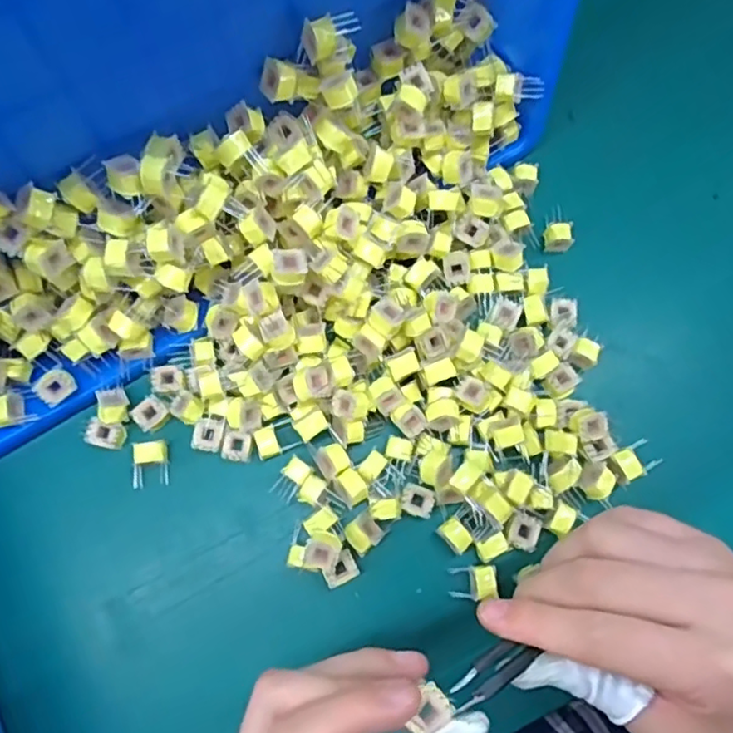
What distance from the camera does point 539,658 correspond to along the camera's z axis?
0.23 meters

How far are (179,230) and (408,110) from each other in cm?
12.7

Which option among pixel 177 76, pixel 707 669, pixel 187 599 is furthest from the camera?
pixel 187 599

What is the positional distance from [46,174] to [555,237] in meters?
0.26

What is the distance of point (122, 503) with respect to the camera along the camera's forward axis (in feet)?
1.00

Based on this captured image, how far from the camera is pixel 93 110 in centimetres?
25.2

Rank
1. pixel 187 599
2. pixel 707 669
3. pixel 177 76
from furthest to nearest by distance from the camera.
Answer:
pixel 187 599 → pixel 177 76 → pixel 707 669

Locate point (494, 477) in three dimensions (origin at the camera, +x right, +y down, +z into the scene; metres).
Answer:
(0.065, 0.056, 0.302)

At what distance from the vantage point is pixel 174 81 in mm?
260

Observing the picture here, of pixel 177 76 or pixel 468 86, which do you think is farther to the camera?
pixel 468 86

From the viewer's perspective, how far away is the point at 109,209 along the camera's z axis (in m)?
0.27

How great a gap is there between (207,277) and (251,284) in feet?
0.10

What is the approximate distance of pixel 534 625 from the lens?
223mm

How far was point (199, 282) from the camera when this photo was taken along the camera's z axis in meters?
0.31

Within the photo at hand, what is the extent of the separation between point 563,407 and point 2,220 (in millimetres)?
276

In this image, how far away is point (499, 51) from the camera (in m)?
0.32

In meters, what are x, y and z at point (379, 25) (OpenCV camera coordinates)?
(0.006, -0.170, 0.298)

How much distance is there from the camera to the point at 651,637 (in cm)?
20.4

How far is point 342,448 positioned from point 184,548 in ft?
0.31

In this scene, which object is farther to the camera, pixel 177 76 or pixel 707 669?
pixel 177 76

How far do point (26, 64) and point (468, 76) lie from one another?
0.677 feet

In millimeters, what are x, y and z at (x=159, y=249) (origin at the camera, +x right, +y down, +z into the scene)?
(-90, -51, 260)
